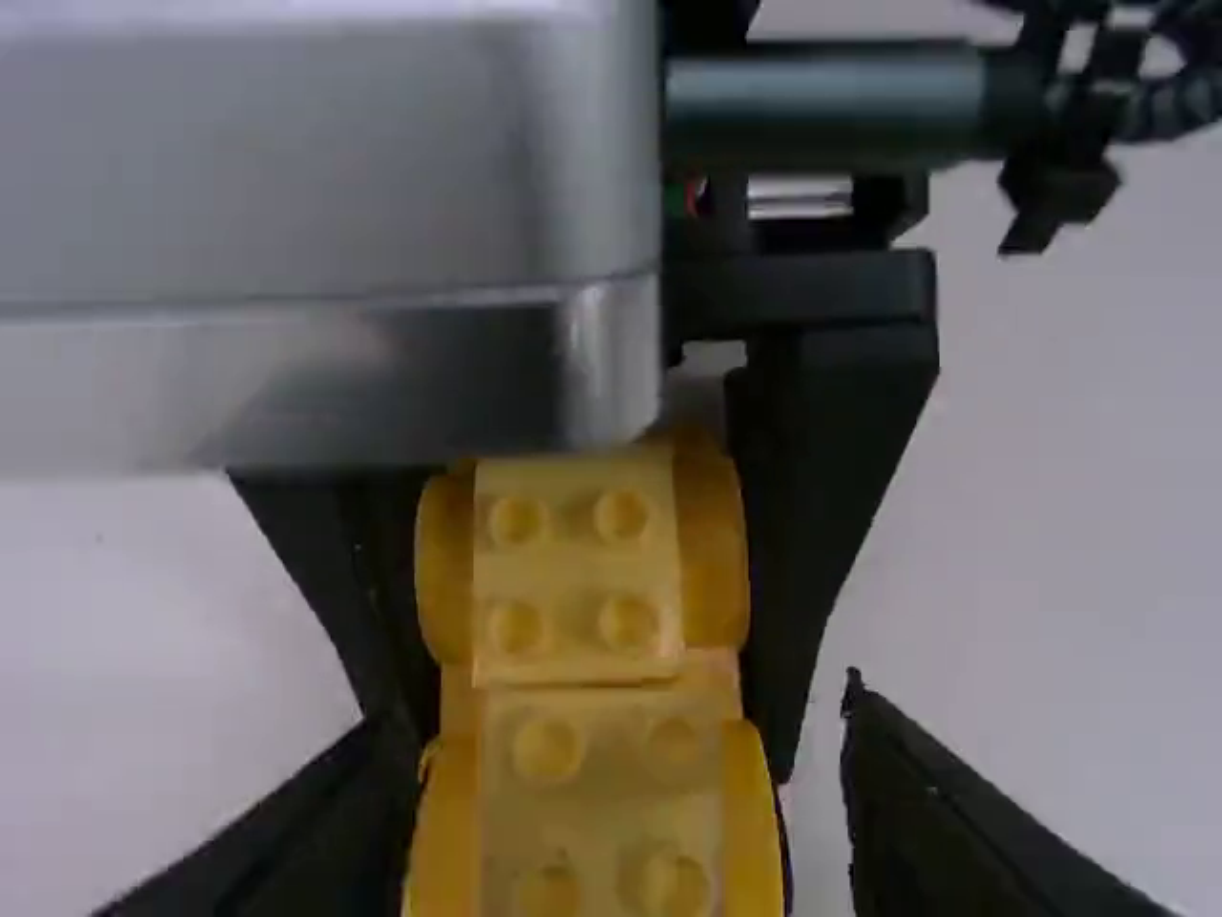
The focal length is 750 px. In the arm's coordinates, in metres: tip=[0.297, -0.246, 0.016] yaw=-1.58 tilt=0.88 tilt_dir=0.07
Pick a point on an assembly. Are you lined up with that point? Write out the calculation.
Assembly: at (587, 575)
Going straight down, the gripper lands at: (635, 739)
Error right in the image ≈ -0.006 m
Error up in the image ≈ 0.021 m
Image right, in the arm's axes = (cos(yaw), sin(yaw)) = (cos(-1.58), sin(-1.58)) = (-0.009, -1.000)
Image up, in the arm's axes = (-sin(yaw), cos(yaw)) = (1.000, -0.009)
Move = error right × image right + error up × image up = -0.006 × (-0.009, -1.000) + 0.021 × (1.000, -0.009) = (0.021, 0.006) m
Goal = tip + move = (0.297, -0.246) + (0.021, 0.006) = (0.318, -0.240) m
Distance to move = √(0.021² + 0.006²) = 0.022 m
Lined up (within 0.02 m)? 0.022 ≥ 0.02, so no
